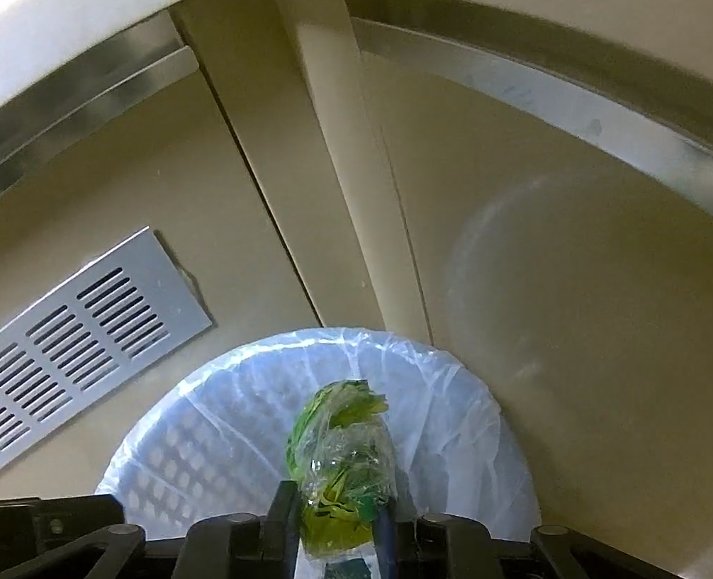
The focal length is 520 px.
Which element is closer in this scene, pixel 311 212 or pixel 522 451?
pixel 522 451

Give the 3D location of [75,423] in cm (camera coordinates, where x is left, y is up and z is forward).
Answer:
(17.8, -8.0, 29.4)

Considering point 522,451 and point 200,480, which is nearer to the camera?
point 522,451

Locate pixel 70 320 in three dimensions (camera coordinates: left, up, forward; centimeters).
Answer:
(15.5, -1.3, 26.0)

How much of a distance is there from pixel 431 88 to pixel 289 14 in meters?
0.105

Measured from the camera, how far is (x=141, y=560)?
0.077 metres

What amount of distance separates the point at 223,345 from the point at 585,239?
245mm

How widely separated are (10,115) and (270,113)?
128 millimetres

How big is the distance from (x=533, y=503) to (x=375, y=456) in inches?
5.07

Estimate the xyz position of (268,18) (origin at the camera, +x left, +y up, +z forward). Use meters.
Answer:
(0.041, 0.133, 0.232)

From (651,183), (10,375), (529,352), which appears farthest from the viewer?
(10,375)

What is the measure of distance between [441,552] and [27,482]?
0.325 meters

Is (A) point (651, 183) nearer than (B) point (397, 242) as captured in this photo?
Yes

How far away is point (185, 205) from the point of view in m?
0.264

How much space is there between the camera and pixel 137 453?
0.948 feet

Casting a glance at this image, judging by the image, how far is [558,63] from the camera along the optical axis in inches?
4.21

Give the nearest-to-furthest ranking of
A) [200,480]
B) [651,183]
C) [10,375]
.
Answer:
1. [651,183]
2. [10,375]
3. [200,480]

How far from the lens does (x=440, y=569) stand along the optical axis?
0.086 metres

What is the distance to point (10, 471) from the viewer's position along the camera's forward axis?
28.2 centimetres

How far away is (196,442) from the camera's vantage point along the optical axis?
31.7 cm

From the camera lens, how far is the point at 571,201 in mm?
129

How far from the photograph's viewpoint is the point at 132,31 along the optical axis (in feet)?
0.646

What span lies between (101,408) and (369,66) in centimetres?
25.3
